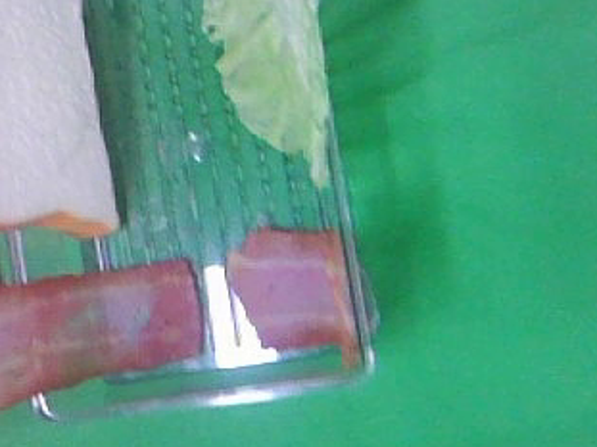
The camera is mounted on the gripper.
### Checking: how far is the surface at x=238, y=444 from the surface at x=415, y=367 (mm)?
81 mm

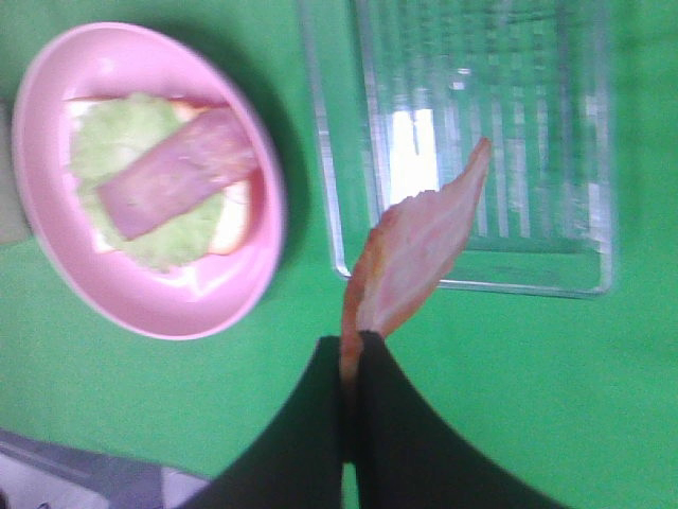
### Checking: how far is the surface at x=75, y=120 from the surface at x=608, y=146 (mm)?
314 mm

